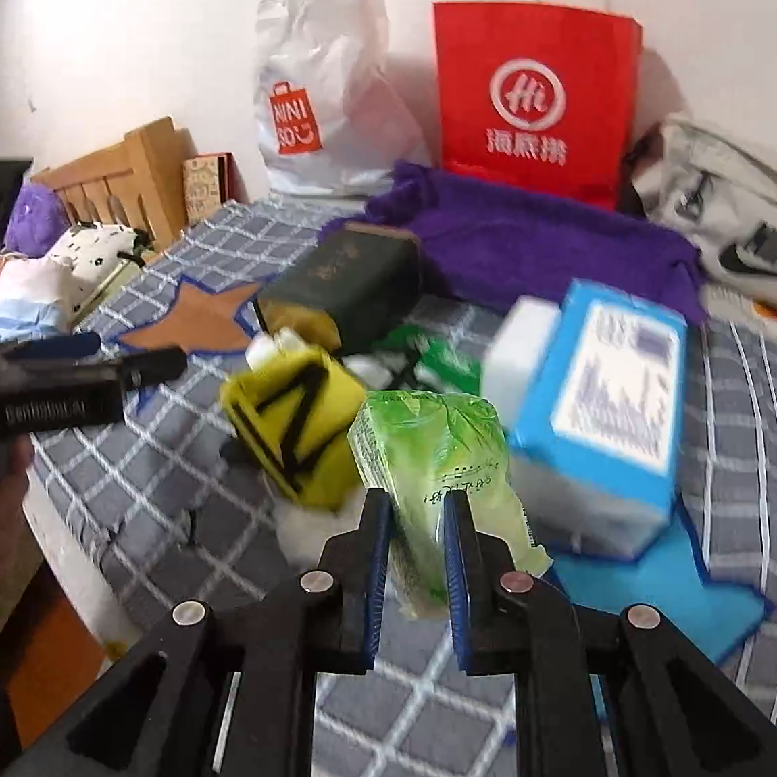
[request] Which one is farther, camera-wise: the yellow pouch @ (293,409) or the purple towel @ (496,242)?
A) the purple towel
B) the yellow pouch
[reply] A
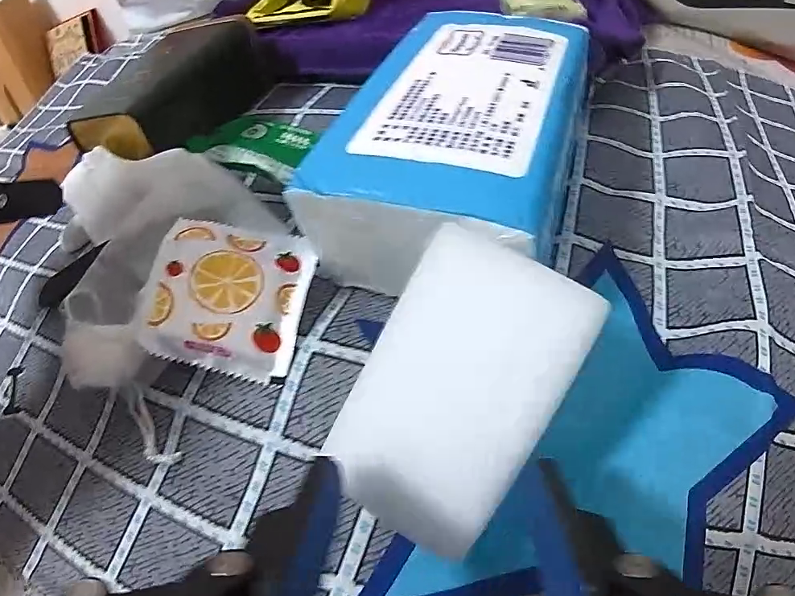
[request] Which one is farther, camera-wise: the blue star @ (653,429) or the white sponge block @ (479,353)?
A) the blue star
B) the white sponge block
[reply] A
